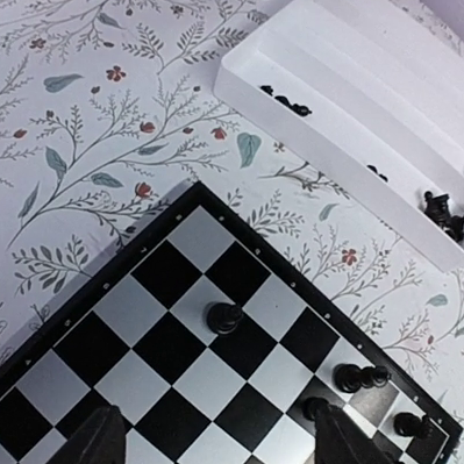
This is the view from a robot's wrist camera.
Prompt: For my depth test, please say which of the white tray and the board is the farther object.
Response: The white tray, by depth.

Prompt: What gripper opening do I need for the black pawn near (223,315)?
Response: Approximately 2.1 centimeters.

Prompt: The black pawn near (223,315) is how far from the camera?
Response: The depth is 22.5 centimeters.

